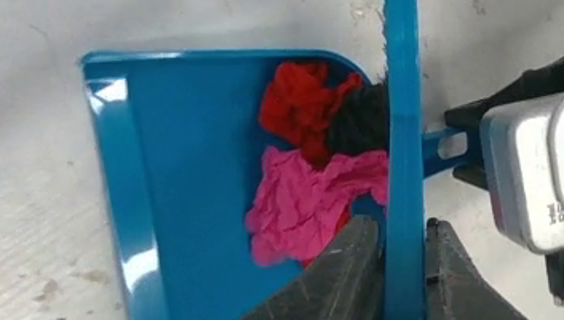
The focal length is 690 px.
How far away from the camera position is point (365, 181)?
0.294 metres

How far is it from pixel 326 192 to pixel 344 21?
0.265ft

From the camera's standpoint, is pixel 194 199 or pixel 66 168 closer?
pixel 66 168

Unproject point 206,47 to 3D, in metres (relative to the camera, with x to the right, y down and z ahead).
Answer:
(-0.028, -0.045, 0.286)

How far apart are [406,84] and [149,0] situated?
0.162 metres

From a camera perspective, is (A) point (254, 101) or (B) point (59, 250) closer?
(B) point (59, 250)

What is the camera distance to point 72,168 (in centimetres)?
27.0

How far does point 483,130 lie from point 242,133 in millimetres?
122

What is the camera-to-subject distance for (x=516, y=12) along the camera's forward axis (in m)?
0.370

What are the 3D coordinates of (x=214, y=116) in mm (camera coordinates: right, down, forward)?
(-25, -18, 290)

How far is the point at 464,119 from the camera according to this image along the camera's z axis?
324 mm

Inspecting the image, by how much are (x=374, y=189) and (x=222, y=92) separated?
74mm

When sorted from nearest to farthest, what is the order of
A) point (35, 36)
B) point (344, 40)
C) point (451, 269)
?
point (451, 269) < point (35, 36) < point (344, 40)

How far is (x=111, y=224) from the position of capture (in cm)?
28.0

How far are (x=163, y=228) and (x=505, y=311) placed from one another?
21.3cm

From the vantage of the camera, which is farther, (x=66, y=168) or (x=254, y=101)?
(x=254, y=101)

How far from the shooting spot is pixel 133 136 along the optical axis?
277 millimetres

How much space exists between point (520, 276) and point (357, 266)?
325 mm

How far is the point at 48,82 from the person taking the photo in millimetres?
262

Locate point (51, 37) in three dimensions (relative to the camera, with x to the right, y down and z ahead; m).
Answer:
(-0.078, -0.043, 0.261)

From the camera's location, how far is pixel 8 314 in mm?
267

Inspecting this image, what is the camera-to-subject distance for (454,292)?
0.315 feet

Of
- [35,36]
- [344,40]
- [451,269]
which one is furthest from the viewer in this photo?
[344,40]
